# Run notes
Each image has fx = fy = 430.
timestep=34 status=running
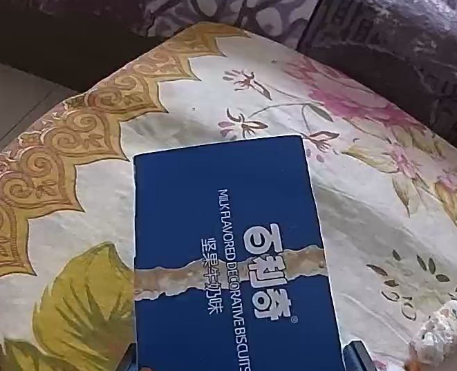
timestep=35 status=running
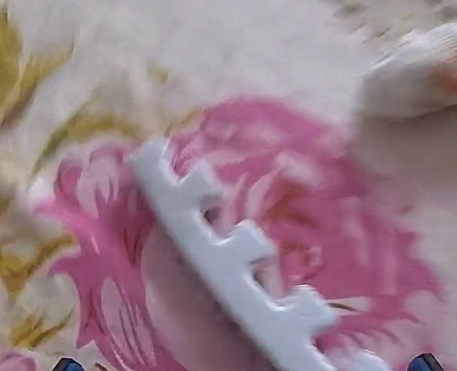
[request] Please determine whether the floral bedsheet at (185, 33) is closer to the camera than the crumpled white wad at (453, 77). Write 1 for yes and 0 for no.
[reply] 0
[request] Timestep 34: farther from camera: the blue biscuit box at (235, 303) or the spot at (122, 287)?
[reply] The spot at (122, 287)
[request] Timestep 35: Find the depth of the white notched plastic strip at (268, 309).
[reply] 127 mm
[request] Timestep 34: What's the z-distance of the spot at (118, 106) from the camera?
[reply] 376 mm
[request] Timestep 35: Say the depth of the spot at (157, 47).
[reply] 195 mm
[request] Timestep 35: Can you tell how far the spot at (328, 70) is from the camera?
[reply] 174 mm
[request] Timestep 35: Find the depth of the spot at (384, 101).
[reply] 149 mm
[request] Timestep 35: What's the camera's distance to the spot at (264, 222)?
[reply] 148 mm
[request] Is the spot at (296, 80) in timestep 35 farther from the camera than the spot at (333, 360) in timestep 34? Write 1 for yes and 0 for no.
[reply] 1
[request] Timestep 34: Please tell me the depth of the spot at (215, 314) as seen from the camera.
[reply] 107 mm
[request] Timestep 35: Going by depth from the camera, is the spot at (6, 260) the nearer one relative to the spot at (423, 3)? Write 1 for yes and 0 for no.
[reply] 1
